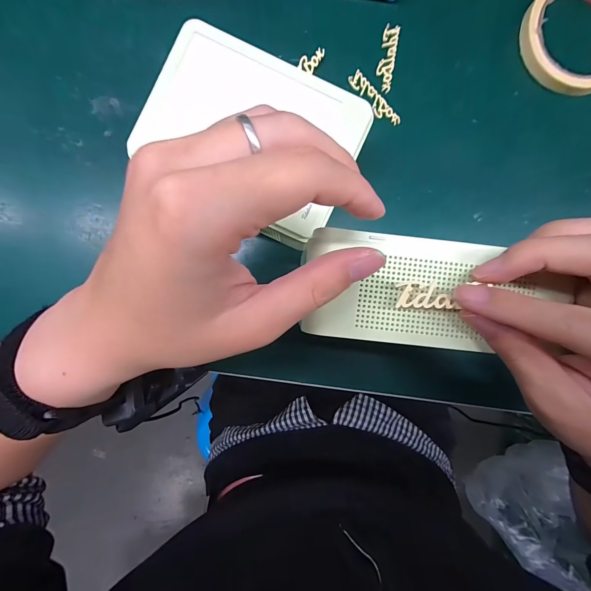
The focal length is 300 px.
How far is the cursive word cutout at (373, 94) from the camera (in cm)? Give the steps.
Opposite edges: (352, 74), (395, 126)
Physical size ≈ 5.6 cm
Size in the image = √((395 − 352)² + (126 − 74)²) = 67 px
Depth = focal length × physical size ÷ size in the image = 300 × 5.6 ÷ 67 = 25.1 cm
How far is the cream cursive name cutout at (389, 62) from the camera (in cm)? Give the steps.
Opposite edges: (395, 25), (383, 93)
Physical size ≈ 5.8 cm
Size in the image = √((395 − 383)² + (93 − 25)²) = 69 px
Depth = focal length × physical size ÷ size in the image = 300 × 5.8 ÷ 69 = 25.2 cm
